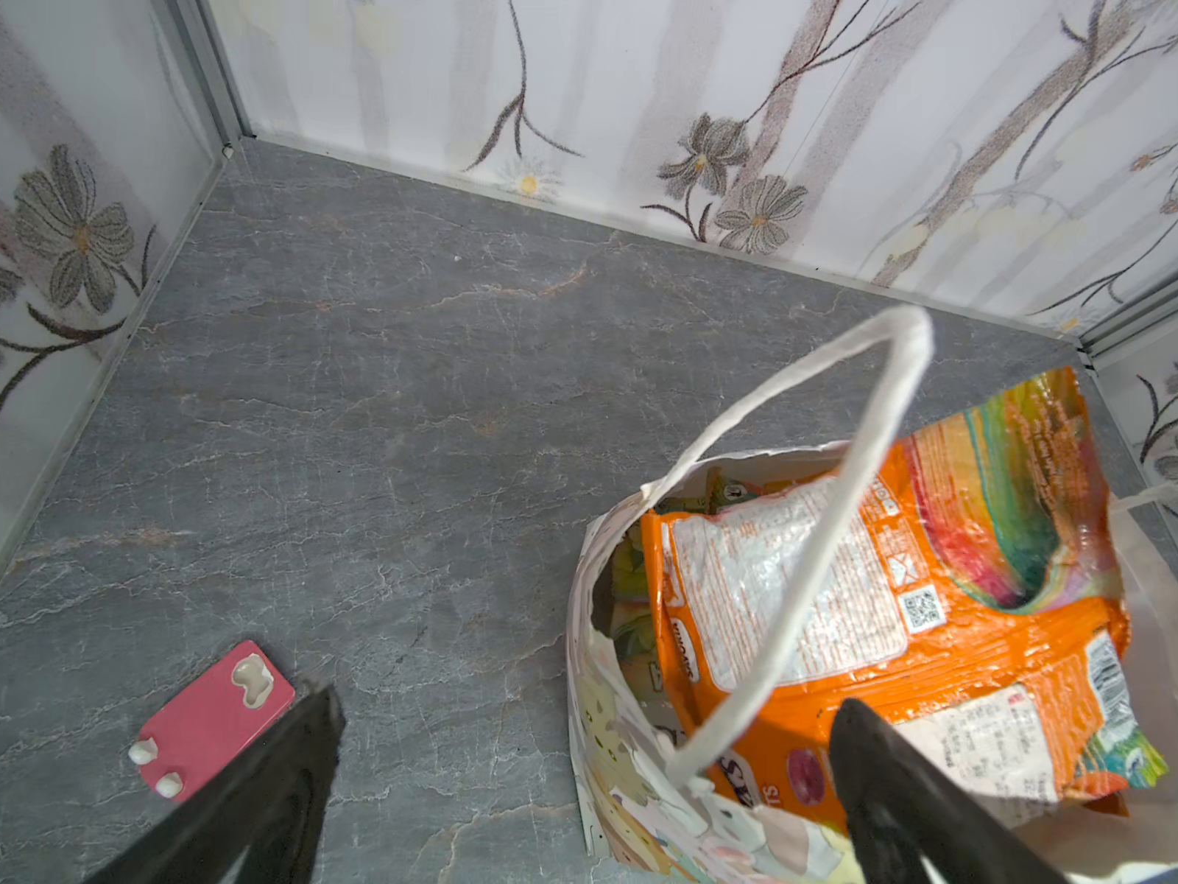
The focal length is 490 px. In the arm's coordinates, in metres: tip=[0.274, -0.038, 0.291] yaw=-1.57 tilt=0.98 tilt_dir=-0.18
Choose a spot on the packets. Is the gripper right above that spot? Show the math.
Packets: pixel (856, 612)
Spot straight below the gripper: (471, 721)
Offset right in the picture ≈ 0.098 m
Offset up in the picture ≈ 0.027 m
Picture right, in the arm's axes = (cos(yaw), sin(yaw)) = (cos(-1.57), sin(-1.57)) = (0.001, -1.000)
Picture up, in the arm's axes = (-sin(yaw), cos(yaw)) = (1.000, 0.001)
Move = offset right * picture right + offset up * picture up = 0.098 * (0.001, -1.000) + 0.027 * (1.000, 0.001) = (0.027, -0.098) m
Goal = tip + move = (0.274, -0.038) + (0.027, -0.098) = (0.301, -0.136) m
Distance to move = sqrt(0.027^2 + (-0.098)^2) = 0.102 m
Lined up (within 0.02 m)? 0.102 >= 0.02, so no
